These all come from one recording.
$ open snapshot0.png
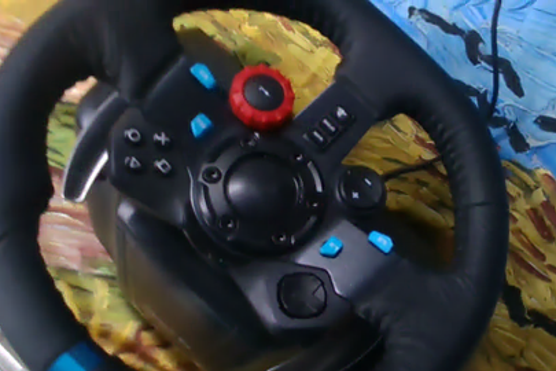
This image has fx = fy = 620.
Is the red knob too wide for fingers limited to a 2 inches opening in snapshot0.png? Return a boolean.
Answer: false
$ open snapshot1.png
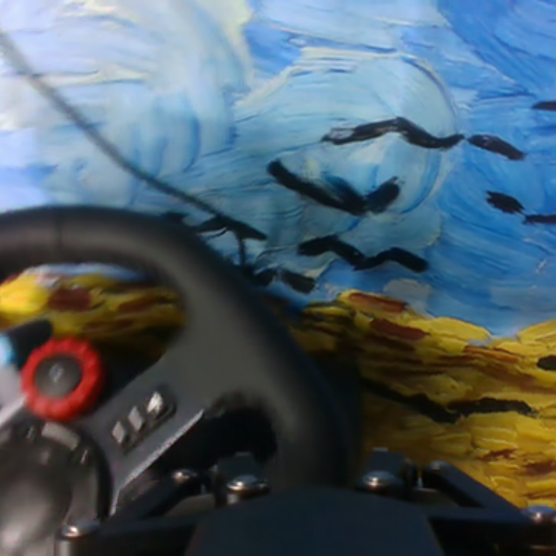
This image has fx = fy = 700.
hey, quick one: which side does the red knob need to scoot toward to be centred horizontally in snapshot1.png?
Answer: right
